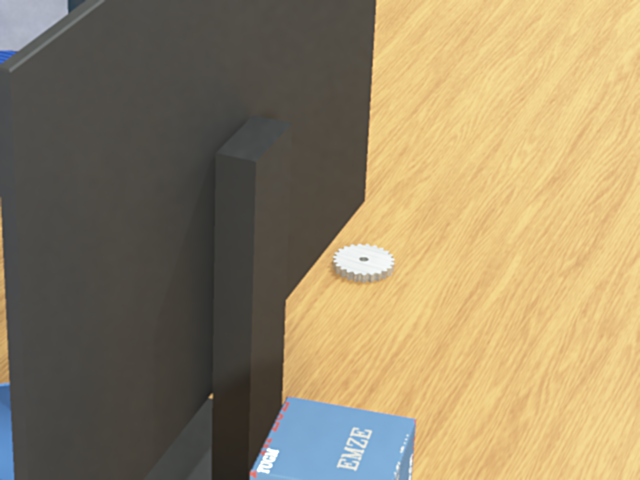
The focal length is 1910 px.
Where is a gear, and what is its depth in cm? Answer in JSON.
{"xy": [363, 263], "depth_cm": 153.2}
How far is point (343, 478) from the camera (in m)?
0.983
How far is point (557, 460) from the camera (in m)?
1.321
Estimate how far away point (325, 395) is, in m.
1.380
